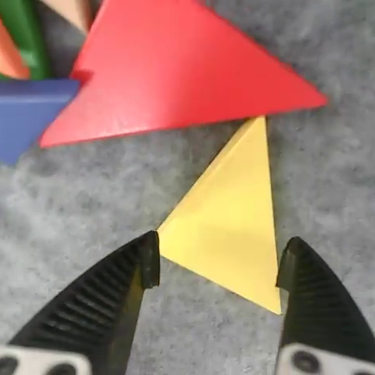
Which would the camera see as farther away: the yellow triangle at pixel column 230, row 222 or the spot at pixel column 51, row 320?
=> yellow triangle at pixel column 230, row 222
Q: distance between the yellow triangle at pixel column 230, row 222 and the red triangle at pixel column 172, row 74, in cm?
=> 5.7
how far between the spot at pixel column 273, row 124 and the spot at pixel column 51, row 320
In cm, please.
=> 9.0
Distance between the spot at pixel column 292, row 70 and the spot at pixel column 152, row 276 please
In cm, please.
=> 7.7
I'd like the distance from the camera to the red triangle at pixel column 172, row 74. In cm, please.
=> 10.6
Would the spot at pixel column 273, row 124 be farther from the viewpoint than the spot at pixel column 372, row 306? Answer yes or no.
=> no
